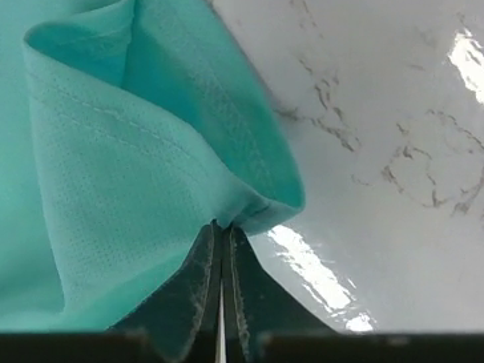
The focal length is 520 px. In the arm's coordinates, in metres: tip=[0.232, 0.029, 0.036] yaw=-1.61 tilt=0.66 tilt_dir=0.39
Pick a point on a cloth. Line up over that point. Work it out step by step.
Cloth: at (1, 184)
Where the gripper would land: (247, 206)
Gap right in the picture ≈ -0.097 m
Gap up in the picture ≈ 0.000 m
Picture right, in the arm's axes = (cos(yaw), sin(yaw)) = (cos(-1.61), sin(-1.61)) = (-0.039, -0.999)
Picture up, in the arm's axes = (-sin(yaw), cos(yaw)) = (0.999, -0.039)
Move = gap right · picture right + gap up · picture up = -0.097 · (-0.039, -0.999) + 0.000 · (0.999, -0.039) = (0.004, 0.097) m
New position = tip + move = (0.232, 0.029) + (0.004, 0.097) = (0.236, 0.126) m
Length of the move = √(0.004² + 0.097²) = 0.097 m
Lined up before moving (within 0.02 m)? 0.097 ≥ 0.02, so no
